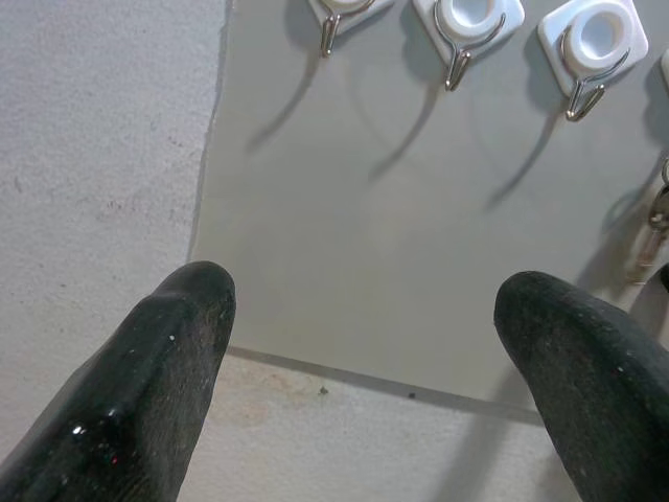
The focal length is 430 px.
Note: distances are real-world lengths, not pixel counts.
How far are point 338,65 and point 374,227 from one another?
0.085 metres

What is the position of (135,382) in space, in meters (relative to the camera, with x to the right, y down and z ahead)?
(-0.028, 0.018, 0.058)

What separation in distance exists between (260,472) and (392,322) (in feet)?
0.447

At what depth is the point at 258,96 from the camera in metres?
0.218

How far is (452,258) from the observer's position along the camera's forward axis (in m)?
0.236

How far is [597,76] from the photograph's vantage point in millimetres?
209

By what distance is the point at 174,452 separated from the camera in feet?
0.225

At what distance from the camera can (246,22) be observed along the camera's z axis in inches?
8.26

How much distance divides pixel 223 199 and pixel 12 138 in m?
0.117

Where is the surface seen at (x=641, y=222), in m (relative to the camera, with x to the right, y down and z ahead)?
(0.162, -0.016, 0.228)

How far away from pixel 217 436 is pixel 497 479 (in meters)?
0.184

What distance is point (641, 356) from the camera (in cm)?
6.4

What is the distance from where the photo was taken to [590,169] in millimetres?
222

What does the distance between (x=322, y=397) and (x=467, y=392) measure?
0.292 ft

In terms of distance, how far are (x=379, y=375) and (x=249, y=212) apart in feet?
0.406

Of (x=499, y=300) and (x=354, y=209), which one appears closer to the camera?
(x=499, y=300)

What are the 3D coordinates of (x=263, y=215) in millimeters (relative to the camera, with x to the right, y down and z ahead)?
(-41, -20, 234)

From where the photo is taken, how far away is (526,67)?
21.0 centimetres

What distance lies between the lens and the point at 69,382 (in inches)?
2.39

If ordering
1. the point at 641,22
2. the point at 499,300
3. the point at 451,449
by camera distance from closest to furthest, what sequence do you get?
the point at 499,300 < the point at 641,22 < the point at 451,449

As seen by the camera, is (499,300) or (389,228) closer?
(499,300)

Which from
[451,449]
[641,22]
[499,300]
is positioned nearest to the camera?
[499,300]
